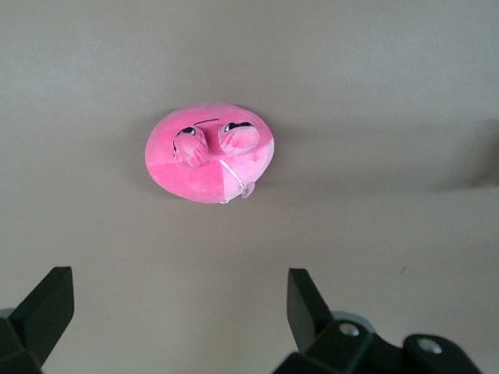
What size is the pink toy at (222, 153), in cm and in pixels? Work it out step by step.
True size: about 18.3 cm
Opposite edges: (146, 153), (272, 153)
Size in pixels = 272 - 146 = 126 px
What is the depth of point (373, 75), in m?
0.608
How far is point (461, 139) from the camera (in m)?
0.625
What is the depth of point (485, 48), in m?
0.603
